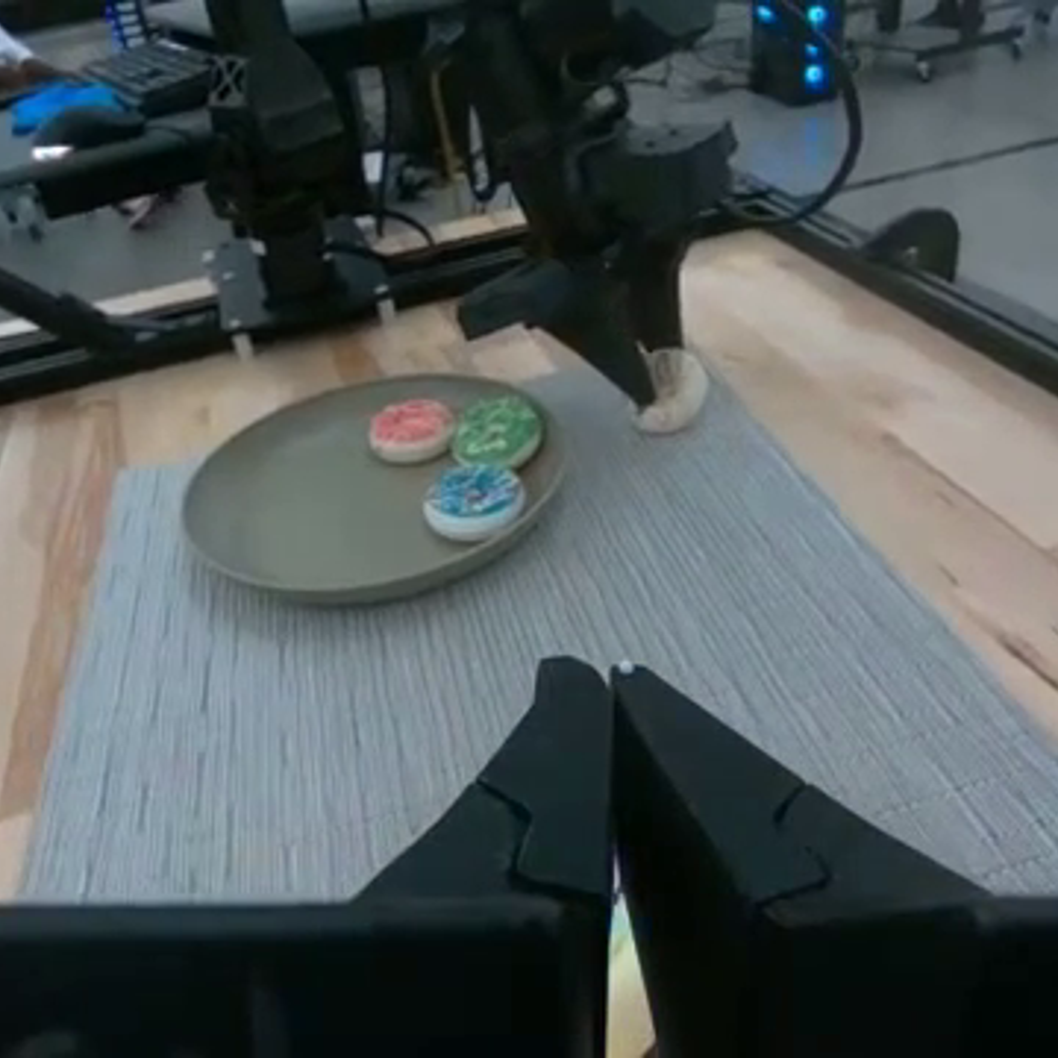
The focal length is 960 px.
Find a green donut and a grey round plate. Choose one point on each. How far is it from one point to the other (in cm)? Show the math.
Green donut: at (501, 424), depth ≈ 50.5 cm
Grey round plate: at (307, 524), depth ≈ 48.7 cm
Gap across the image ≈ 11.2 cm
Depth gap = 50.5 − 48.7 = 1.8 cm
Distance = √(gap across the image² + depth gap²) = √(11.2² + 1.8²) = 11.3 cm
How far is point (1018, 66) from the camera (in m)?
4.456
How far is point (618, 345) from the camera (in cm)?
49.8
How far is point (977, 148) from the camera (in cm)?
363.0
